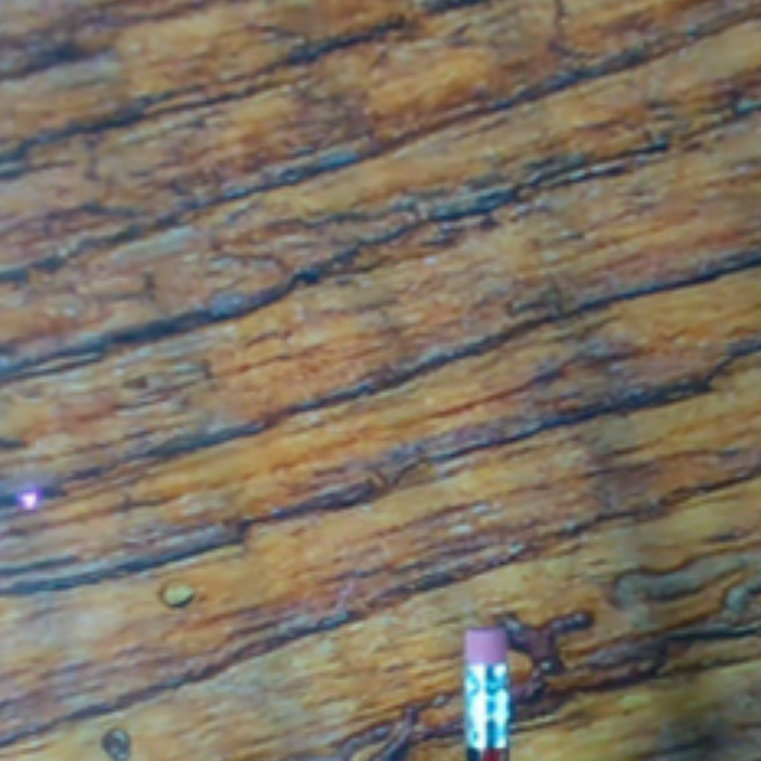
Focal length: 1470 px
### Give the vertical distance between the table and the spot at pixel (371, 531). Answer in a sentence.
The spot at pixel (371, 531) is 0 millimeters above the table.

